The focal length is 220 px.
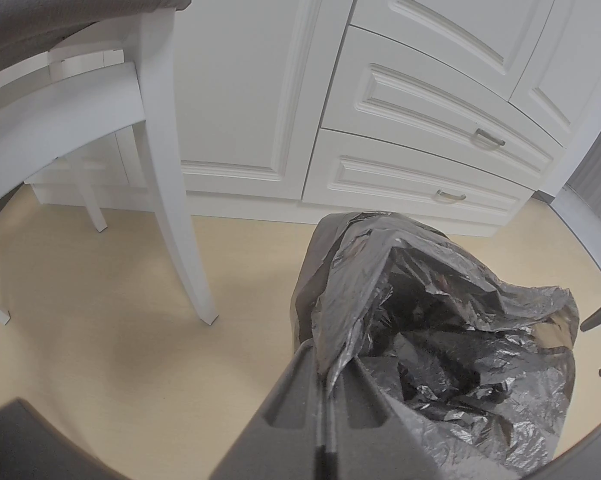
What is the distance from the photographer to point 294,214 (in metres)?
0.554

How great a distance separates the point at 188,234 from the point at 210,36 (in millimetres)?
300

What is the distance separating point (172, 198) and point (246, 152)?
26.8cm

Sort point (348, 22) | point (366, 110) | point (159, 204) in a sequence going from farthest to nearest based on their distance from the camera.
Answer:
1. point (366, 110)
2. point (348, 22)
3. point (159, 204)

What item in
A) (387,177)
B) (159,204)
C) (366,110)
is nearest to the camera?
(159,204)

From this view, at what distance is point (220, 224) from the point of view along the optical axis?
0.534 metres

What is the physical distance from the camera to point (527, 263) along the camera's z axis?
0.657 metres

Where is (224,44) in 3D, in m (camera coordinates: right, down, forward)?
(-0.125, -0.293, 0.261)

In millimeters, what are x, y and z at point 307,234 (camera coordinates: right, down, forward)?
(17, -15, 565)

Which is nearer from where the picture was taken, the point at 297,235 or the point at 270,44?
the point at 270,44

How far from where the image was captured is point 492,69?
0.265 m

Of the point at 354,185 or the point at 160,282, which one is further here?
the point at 354,185

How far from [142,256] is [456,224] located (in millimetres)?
880

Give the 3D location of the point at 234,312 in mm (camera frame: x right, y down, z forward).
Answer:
(-123, 134, 401)

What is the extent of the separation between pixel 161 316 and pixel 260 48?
1.565 feet

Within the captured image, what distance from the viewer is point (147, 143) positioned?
0.133 metres

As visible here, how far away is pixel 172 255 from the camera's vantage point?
0.236 metres

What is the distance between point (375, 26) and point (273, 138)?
10.30 inches

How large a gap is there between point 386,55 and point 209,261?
1.683ft

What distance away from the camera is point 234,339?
368mm

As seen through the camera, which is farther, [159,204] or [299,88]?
[299,88]

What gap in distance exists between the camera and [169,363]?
31.7cm

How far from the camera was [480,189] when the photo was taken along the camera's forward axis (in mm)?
505
